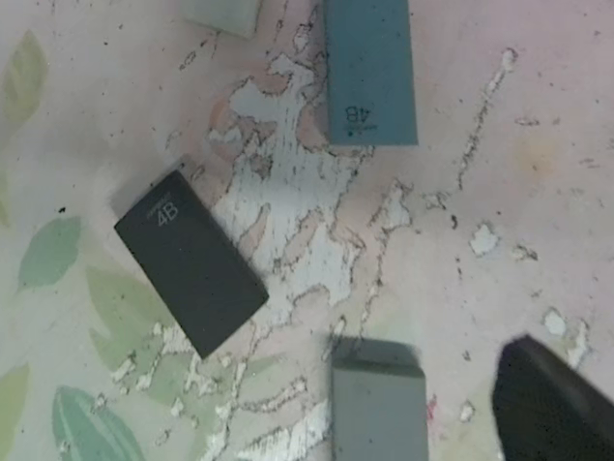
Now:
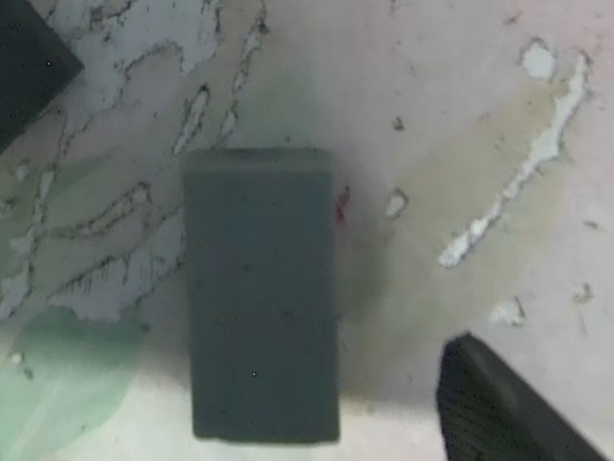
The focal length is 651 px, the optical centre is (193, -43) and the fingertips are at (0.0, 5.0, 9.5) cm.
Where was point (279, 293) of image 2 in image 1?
out of view
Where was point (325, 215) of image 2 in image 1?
[421, 412]
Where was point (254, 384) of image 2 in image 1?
out of view
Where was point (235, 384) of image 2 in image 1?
out of view
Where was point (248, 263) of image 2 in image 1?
[372, 437]
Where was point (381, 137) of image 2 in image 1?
[456, 363]
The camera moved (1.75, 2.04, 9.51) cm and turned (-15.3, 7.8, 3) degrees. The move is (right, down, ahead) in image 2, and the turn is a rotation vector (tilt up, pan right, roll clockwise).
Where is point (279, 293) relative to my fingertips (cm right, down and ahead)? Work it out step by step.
Same point in image 1: out of view, so can't triangulate
Depth ≈ 10.4 cm
Right of the camera ≈ 1.4 cm
Down from the camera ≈ 5.0 cm
From the fingertips = (right, down, depth) − fingertips = (1.4, 5.0, 10.4) − (0.0, 5.0, 9.5) = (1.4, 0.0, 0.9) cm
Between the fingers? maybe
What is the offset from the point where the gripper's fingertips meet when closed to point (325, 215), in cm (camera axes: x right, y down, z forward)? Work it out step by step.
Same point in image 1: (421, 412)
Lens distortion: small, but non-square pixels can throw off triangulation
Depth ≈ 10.2 cm
Right of the camera ≈ 2.1 cm
Down from the camera ≈ 3.8 cm
From the fingertips = (right, down, depth) − fingertips = (2.1, 3.8, 10.2) − (0.0, 5.0, 9.5) = (2.1, -1.2, 0.7) cm
Between the fingers? maybe
